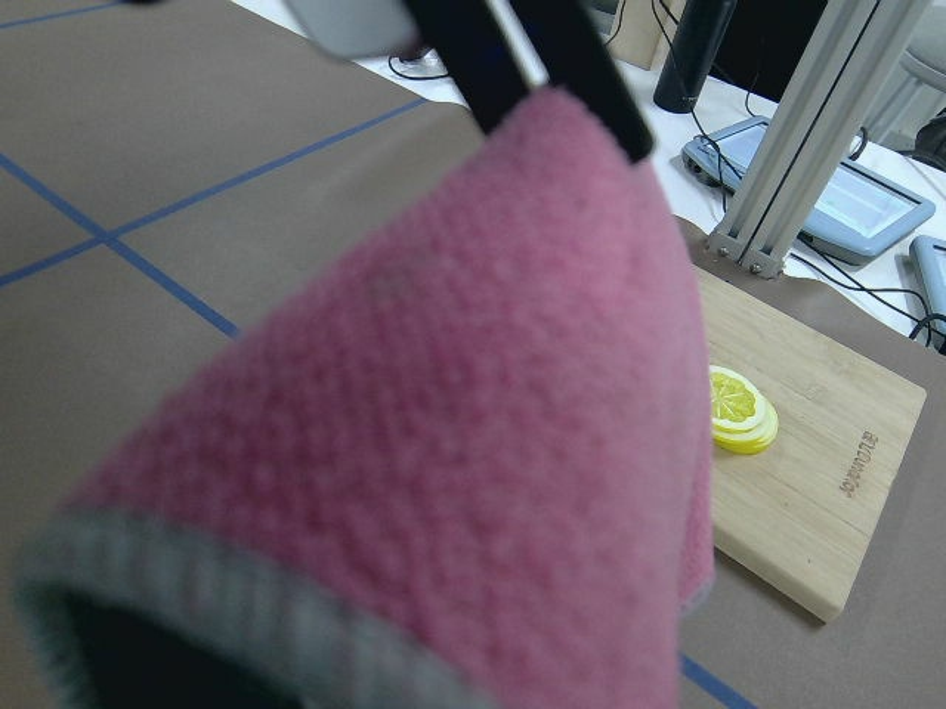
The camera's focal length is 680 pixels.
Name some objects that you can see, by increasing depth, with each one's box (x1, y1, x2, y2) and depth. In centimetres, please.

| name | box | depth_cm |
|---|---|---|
| wooden cutting board | [696, 269, 925, 622] | 42.7 |
| yellow lemon slice | [710, 365, 766, 433] | 45.9 |
| black cylinder | [653, 0, 736, 114] | 105.1 |

